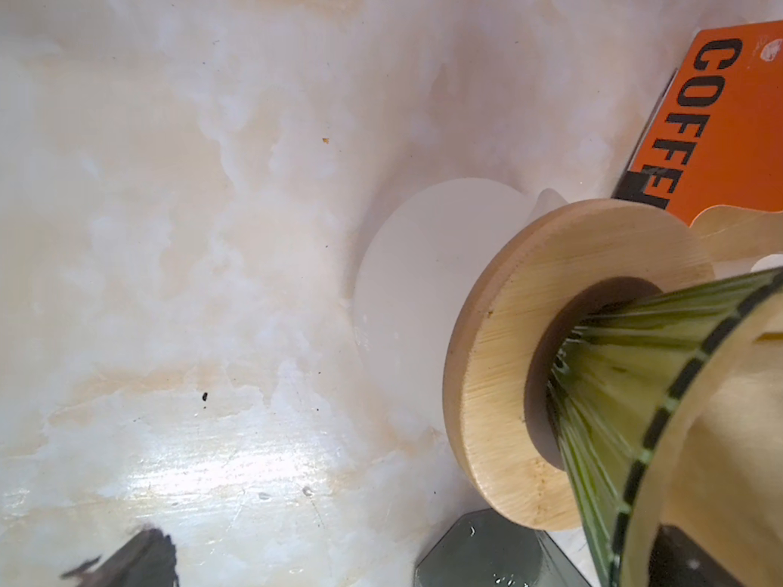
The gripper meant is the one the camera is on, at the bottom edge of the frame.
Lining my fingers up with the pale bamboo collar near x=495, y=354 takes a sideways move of 26 mm right.
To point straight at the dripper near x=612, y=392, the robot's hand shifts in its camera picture up.
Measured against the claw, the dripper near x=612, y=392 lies right.
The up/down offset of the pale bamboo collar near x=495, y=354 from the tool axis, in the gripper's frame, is 8 mm up.
